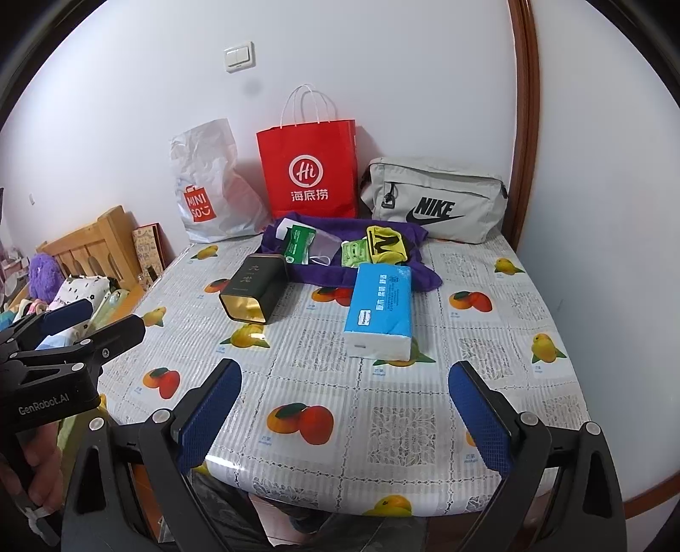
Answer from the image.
Give me the width of the green packet near (355, 252), please. Answer: 5.3 centimetres
Judging from the image, how far is the green packet near (355, 252) from the fruit-print cloth near (398, 447)? Answer: 35.9 centimetres
How far back from the lens is the fruit-print cloth near (398, 447)? Answer: 25.6 centimetres
width check, the blue tissue pack vs 17 centimetres: is it wider Answer: No
Could you estimate how far the Nike pouch near (457, 204) is from the camera? Answer: 55.3 centimetres
